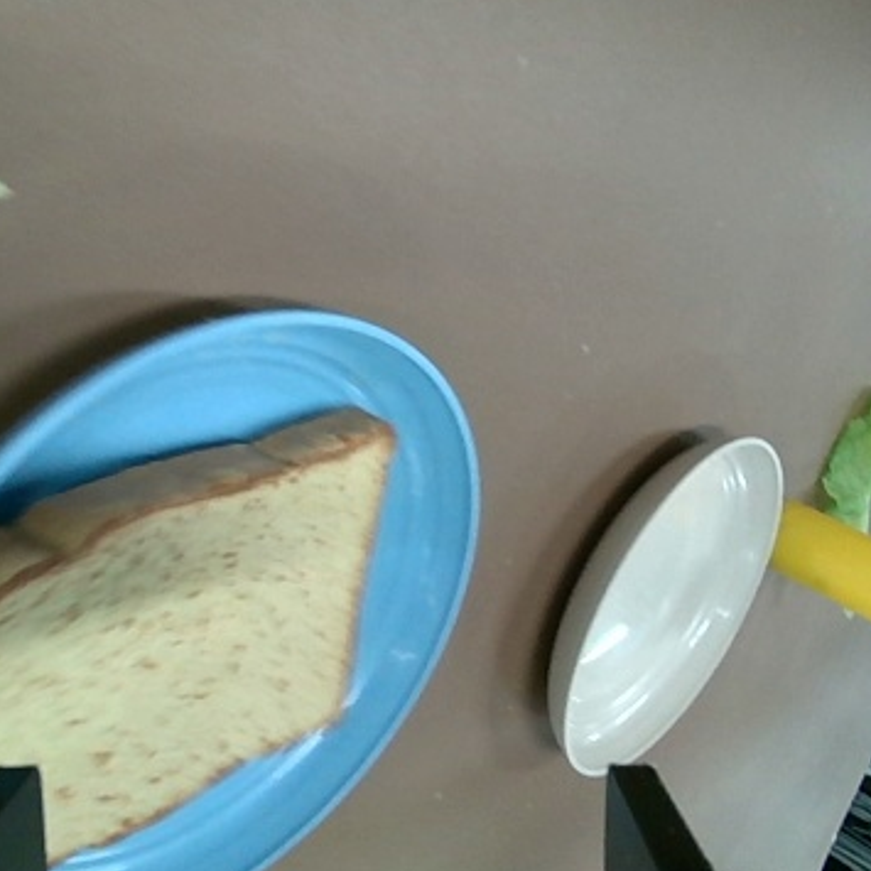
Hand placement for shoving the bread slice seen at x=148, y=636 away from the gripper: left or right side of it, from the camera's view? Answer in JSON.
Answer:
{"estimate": "right"}
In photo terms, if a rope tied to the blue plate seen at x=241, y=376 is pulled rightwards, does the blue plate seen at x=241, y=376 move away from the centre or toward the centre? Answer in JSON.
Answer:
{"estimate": "toward the centre"}
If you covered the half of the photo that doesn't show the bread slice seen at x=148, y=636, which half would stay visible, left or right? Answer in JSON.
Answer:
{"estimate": "left"}
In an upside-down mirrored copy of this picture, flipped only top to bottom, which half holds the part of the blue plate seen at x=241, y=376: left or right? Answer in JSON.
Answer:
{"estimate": "left"}
